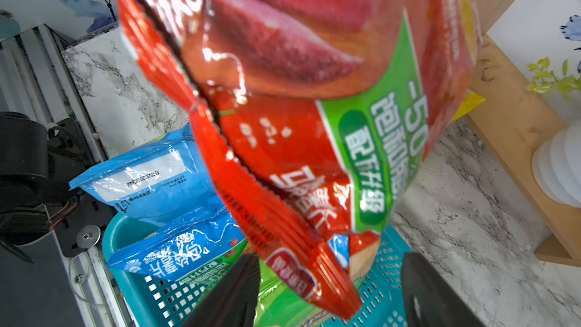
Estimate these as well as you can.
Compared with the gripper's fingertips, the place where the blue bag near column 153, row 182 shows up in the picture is higher.
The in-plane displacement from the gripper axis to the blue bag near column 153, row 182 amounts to 15.0 cm to the left and 4.2 cm down.
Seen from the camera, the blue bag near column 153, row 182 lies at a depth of 20.9 cm.
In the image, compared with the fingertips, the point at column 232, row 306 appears lower.
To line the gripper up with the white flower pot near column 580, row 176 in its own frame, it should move 31.8 cm to the right and 9.3 cm down.
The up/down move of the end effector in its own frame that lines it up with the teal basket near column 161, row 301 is 18.7 cm down.
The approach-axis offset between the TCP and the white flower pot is 18.7 cm.
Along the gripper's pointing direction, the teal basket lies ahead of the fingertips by 9.6 cm.
